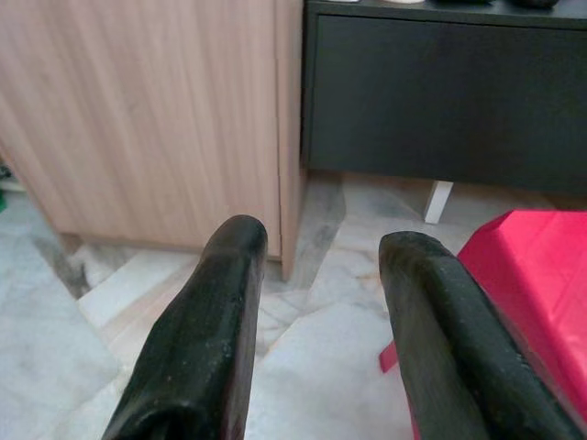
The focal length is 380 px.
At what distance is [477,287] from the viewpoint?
0.227 ft

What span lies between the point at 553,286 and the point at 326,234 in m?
0.666

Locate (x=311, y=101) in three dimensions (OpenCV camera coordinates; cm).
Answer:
(3.0, -23.1, 73.5)

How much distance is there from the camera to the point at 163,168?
27.08 inches

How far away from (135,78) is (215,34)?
157mm

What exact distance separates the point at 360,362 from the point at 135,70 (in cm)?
66.0

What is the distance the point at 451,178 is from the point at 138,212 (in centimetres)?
68.4

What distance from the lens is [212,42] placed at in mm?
520

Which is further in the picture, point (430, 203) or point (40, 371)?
point (430, 203)

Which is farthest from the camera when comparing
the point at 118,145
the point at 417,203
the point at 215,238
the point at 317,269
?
the point at 417,203

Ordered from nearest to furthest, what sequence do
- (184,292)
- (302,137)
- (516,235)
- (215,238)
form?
(184,292) < (215,238) < (516,235) < (302,137)

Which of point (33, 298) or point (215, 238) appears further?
point (33, 298)

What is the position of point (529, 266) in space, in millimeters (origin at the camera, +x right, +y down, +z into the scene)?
(234, 49, 367)

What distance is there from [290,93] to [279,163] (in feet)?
0.392

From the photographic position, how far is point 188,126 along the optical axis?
62.0cm

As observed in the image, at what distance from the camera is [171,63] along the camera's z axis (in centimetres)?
55.0

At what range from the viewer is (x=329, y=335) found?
778 mm

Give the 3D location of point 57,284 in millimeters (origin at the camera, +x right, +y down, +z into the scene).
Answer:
(-547, 154, 842)

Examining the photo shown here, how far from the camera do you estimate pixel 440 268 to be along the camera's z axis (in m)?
0.075

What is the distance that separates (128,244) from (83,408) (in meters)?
0.363

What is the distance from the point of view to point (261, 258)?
9.6 cm

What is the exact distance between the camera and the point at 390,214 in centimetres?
105.6

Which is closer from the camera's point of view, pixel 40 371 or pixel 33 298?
pixel 40 371
